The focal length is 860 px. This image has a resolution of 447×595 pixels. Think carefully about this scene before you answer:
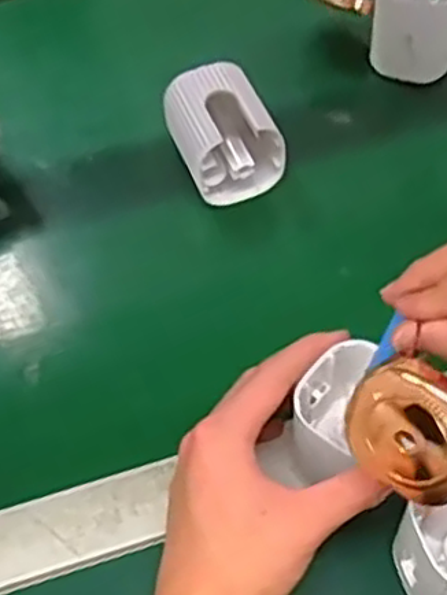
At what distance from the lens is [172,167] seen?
55.8 cm

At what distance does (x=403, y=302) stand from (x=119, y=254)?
0.232 metres

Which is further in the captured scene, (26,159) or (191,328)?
(26,159)

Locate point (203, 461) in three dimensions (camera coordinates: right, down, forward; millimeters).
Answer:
(-8, 68, 355)

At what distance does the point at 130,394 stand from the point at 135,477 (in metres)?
0.068

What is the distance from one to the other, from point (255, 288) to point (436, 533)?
0.612 ft

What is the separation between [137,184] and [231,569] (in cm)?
28.8

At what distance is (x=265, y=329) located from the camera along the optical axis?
0.502m

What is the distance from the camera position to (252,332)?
502mm

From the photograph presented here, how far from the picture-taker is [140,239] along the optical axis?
533 millimetres

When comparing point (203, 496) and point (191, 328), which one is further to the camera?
point (191, 328)

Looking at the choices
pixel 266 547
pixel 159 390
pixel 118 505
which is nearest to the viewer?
pixel 266 547

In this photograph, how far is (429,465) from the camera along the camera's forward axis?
0.340 meters

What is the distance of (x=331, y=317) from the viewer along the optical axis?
0.498 meters

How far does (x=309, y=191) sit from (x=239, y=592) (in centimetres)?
28.0

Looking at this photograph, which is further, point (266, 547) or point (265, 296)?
point (265, 296)

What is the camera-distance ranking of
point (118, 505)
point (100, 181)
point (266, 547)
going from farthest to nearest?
point (100, 181), point (118, 505), point (266, 547)

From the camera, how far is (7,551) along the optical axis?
0.411 m

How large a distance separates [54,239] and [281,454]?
208mm

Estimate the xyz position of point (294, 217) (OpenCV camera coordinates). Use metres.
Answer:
(0.044, -0.049, 0.532)

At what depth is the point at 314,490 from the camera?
0.352 m

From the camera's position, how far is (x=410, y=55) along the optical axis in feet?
1.891

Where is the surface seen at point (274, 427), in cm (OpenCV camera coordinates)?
(2.6, 6.6, 43.1)
